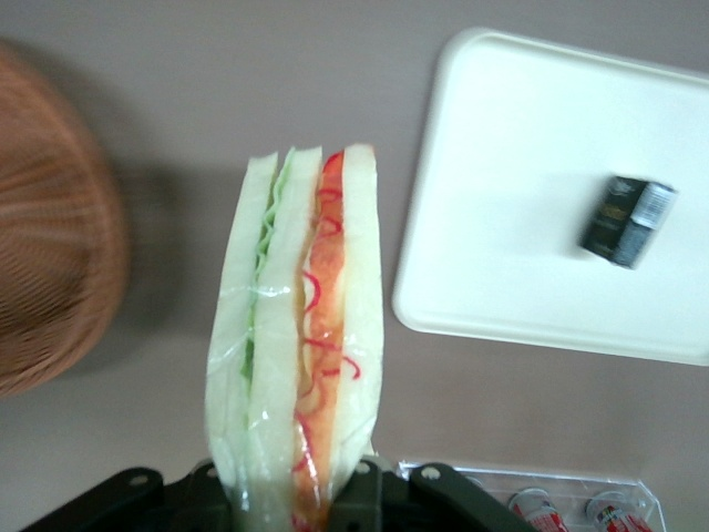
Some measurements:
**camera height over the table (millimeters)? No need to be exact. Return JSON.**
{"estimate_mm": 390}

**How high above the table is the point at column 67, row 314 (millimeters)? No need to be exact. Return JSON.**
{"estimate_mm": 29}

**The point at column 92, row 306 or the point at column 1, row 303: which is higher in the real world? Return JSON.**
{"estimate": "point at column 92, row 306"}

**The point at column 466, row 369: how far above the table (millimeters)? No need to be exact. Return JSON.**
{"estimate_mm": 0}

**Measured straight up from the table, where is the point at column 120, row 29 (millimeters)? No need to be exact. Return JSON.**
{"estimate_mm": 0}

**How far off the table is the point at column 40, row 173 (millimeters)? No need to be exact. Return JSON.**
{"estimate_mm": 16}

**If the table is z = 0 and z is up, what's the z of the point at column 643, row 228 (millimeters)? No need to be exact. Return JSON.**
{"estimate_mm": 44}

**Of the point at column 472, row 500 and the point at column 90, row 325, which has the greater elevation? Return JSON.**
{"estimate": "point at column 472, row 500"}

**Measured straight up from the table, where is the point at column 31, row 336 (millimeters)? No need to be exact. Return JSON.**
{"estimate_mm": 25}

